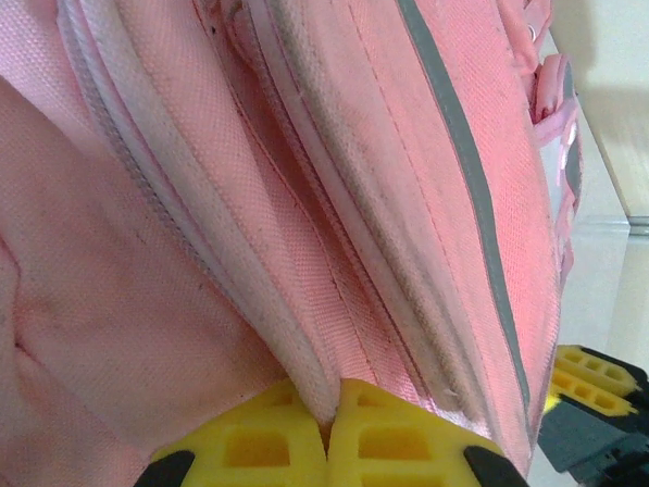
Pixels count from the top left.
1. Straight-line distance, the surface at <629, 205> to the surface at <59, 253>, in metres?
0.902 m.
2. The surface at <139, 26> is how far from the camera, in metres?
0.068 m.
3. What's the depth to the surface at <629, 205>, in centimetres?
75.6 cm.
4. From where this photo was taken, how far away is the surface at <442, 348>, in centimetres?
9.8 cm.
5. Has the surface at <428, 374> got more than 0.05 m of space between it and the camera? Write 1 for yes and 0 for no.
1
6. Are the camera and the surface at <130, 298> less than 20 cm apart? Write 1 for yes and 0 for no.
1
